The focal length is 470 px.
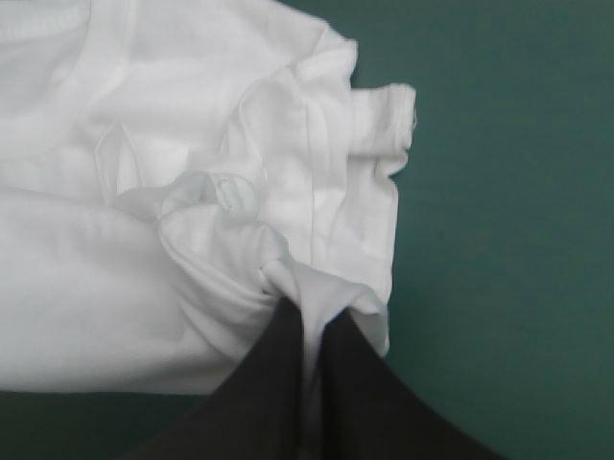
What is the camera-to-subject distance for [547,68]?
242mm

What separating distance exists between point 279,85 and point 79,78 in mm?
108

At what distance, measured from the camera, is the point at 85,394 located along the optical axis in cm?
25.0

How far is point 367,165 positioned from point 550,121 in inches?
3.68

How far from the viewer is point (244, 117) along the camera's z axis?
23.8 centimetres

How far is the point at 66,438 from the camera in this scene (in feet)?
0.82

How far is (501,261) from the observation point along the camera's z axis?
23.7cm

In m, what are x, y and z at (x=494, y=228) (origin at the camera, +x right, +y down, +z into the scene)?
(0.095, 0.011, 0.239)

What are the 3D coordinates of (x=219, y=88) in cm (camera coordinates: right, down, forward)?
(-4.6, -6.2, 25.0)

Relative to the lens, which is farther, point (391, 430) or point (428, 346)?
point (428, 346)

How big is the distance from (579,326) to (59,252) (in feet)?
0.80

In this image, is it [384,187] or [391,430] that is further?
[384,187]

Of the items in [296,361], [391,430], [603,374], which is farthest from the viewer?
[603,374]

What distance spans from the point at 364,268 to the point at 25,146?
18.5cm

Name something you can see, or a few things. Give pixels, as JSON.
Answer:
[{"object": "T-shirt", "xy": [221, 248]}]

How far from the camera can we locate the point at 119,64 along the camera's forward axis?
0.26 meters

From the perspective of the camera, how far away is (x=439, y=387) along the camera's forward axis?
23.6 cm

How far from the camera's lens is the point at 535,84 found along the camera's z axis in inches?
9.52
